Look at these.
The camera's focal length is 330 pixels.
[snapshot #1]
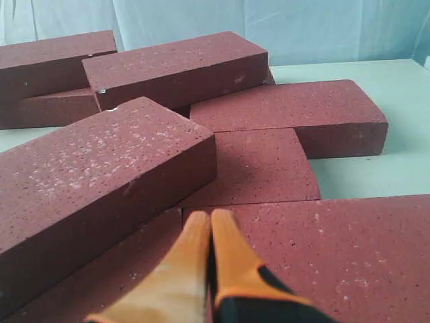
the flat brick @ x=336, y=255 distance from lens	24cm
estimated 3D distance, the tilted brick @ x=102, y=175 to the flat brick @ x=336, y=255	19cm
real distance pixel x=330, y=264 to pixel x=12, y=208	23cm
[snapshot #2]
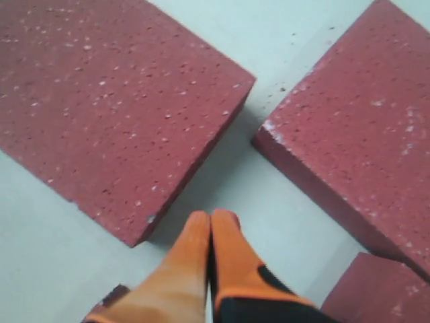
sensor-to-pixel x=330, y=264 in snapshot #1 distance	24cm
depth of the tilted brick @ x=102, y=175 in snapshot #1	26cm
